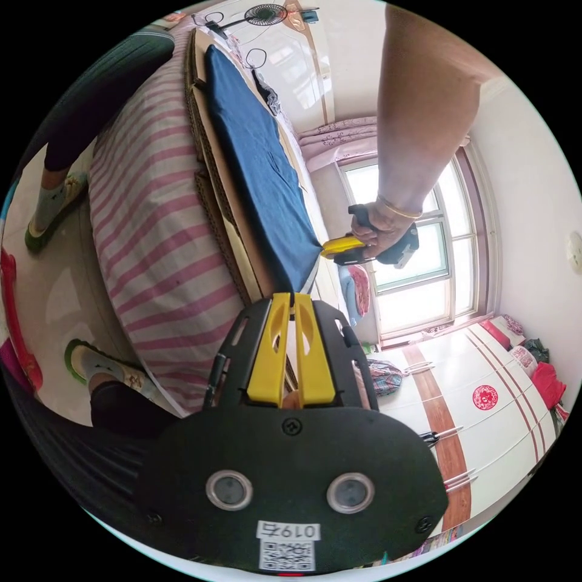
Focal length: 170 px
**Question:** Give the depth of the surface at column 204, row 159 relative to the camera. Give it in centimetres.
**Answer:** Around 19.3 cm.

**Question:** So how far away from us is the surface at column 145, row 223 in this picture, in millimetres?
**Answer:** The surface at column 145, row 223 sits about 209 mm away.

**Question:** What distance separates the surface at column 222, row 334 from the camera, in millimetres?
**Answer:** The depth is 273 mm.

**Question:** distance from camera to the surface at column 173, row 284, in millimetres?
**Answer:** Depth: 241 mm.

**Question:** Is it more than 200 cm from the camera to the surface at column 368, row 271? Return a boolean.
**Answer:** True

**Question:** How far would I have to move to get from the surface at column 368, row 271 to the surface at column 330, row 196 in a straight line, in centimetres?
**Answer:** Around 159.4 cm.

